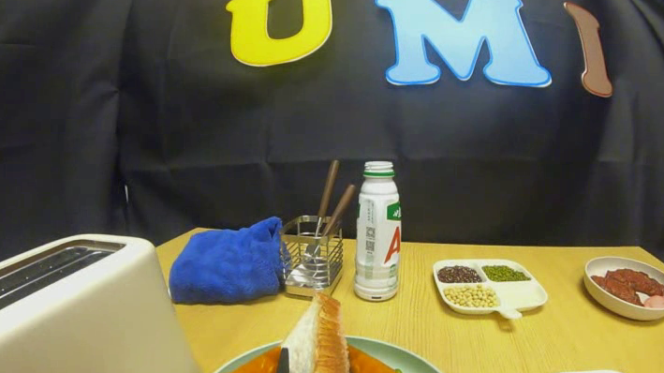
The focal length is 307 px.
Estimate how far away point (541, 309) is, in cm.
32.4
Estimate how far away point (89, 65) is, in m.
0.662
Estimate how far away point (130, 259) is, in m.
0.167
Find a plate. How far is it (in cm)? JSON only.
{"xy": [426, 367], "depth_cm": 22.7}
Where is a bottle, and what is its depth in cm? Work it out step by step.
Location: (377, 231)
Endpoints: (355, 230), (401, 232)
Size in pixels = sqrt((401 - 355)^2 + (232 - 230)^2) = 46 px
Real size: about 5.8 cm
Depth = focal length * real size / size in pixels = 307 * 5.8 / 46 = 38.7 cm
